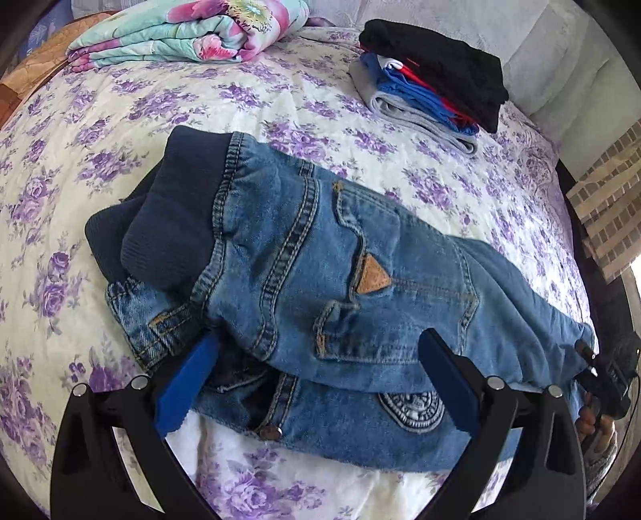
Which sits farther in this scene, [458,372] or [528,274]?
[528,274]

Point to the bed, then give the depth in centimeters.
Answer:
(224,100), 19.4 centimeters

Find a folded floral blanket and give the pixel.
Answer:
[180, 31]

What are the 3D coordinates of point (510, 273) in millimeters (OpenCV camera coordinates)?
(189, 10, 187)

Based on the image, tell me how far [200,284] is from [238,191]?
0.155ft

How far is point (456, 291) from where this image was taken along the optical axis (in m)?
0.158

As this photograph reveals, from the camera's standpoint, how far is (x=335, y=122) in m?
0.252

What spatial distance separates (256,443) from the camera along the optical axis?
96 millimetres

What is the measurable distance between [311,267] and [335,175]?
0.236 ft

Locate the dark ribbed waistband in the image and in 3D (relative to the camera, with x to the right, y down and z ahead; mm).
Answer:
(160, 223), at (-67, -17, 89)

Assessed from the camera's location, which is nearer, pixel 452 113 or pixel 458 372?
pixel 458 372

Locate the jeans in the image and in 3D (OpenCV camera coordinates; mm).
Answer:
(320,272), at (2, 5, 121)

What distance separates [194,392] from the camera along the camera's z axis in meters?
0.076

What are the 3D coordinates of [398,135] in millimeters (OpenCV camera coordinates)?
(112, -176, 294)

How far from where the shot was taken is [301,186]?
0.129 m

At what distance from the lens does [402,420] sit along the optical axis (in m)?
0.102

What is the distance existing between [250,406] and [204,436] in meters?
0.031

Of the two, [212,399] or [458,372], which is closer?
[458,372]

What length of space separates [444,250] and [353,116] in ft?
0.727

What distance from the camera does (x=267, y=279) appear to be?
0.353 feet

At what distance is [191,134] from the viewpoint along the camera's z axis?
4.40 inches
